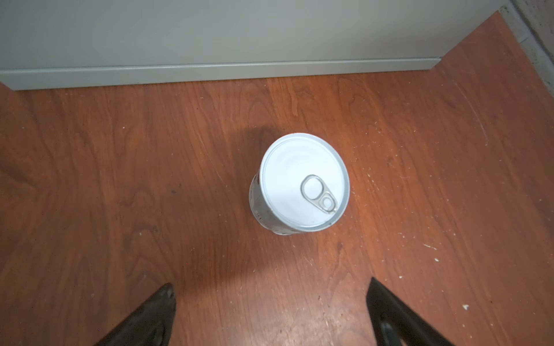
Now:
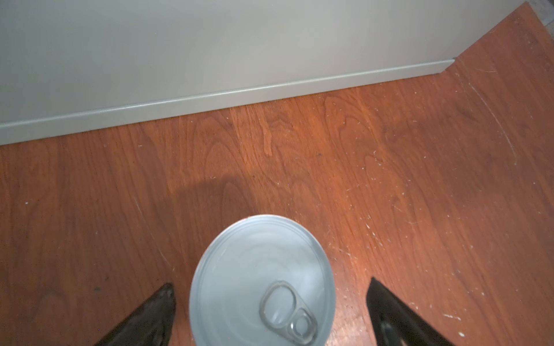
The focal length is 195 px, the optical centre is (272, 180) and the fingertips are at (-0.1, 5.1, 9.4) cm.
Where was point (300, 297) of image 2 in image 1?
[326, 186]
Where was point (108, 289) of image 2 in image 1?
[181, 192]
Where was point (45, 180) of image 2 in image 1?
[135, 114]
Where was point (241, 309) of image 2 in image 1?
[290, 187]
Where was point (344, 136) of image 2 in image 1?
[353, 109]
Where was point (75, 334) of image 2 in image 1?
[159, 219]
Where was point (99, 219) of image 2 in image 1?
[173, 145]
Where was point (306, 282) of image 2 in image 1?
[330, 178]
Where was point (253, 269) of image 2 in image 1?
[296, 166]
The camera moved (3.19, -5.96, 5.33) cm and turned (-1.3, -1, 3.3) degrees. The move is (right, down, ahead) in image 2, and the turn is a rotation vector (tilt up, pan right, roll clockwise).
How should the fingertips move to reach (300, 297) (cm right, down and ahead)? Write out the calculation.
In image 1: (326, 186)
Lens distortion: small
With the camera's turn undone = (326, 186) rotated by (1.3, 1, -3.3) degrees = (330, 178)
Shift in y = 178 - 297 = -119 px
Pixels from centre = 178 - 180 = -2 px
Depth = (focal length * move down - pixels from centre * move ahead) / shift = (195 * (-5.96) - (-2) * 5.33) / (-119) = (-1162.2 - (-10.66)) / (-119) = -1151.54 / (-119) = 9.7 cm
Right of the camera ~ 1.4 cm
Down from the camera ~ 5.4 cm
Offset = (right, down, depth) - fingertips = (1.4, 5.4, 9.7) - (-0.1, 5.1, 9.4) = (1.5, 0.3, 0.3) cm
Between the fingers? yes
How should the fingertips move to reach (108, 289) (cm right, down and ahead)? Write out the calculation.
In image 1: (181, 192)
Lens distortion: small
With the camera's turn undone = (181, 192) rotated by (1.3, 1, -3.3) degrees = (186, 193)
Shift in y = 193 - 289 = -96 px
Pixels from centre = 193 - 180 = 13 px
Depth = (focal length * move down - pixels from centre * move ahead) / shift = (195 * (-5.96) - 13 * 5.33) / (-96) = (-1162.2 - 69.29) / (-96) = -1231.49 / (-96) = 12.8 cm
Right of the camera ~ -10.8 cm
Down from the camera ~ 6.7 cm
Offset = (right, down, depth) - fingertips = (-10.8, 6.7, 12.8) - (-0.1, 5.1, 9.4) = (-10.7, 1.6, 3.4) cm
Between the fingers? no
